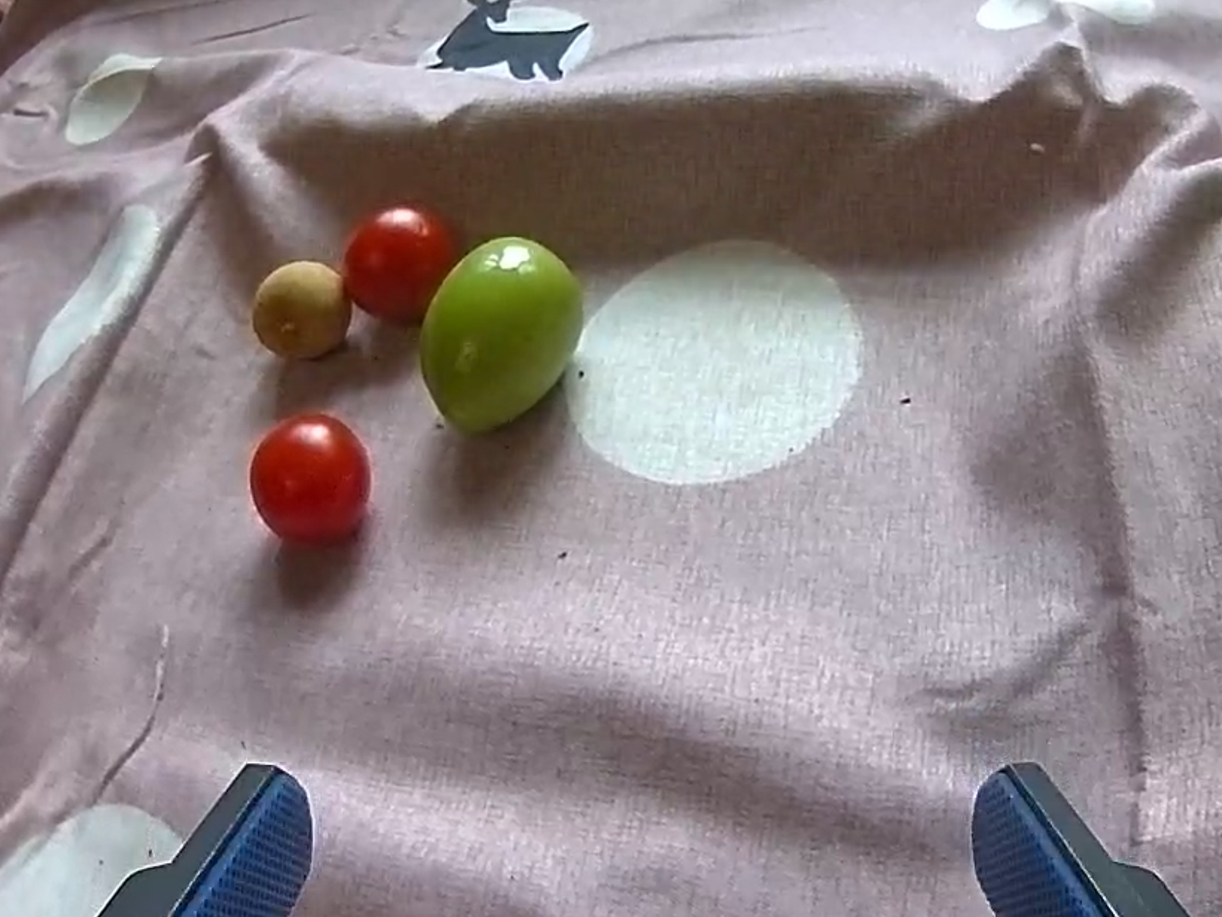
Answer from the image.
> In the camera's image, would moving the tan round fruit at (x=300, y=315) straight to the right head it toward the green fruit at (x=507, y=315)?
yes
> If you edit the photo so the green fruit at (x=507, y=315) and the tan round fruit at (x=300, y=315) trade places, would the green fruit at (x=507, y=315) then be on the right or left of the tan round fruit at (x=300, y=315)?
left
